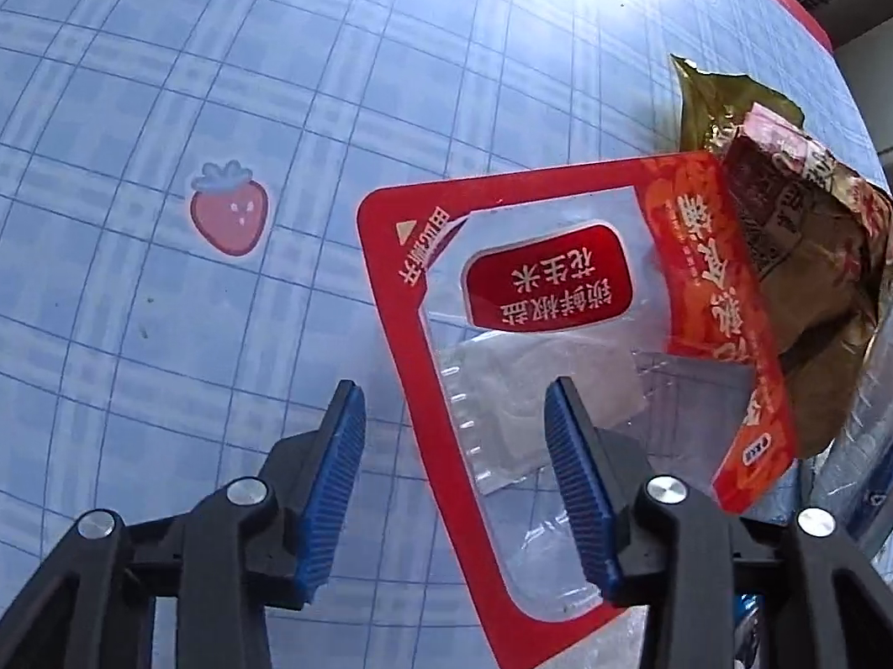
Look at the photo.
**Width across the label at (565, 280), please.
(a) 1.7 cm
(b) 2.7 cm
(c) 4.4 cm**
(b) 2.7 cm

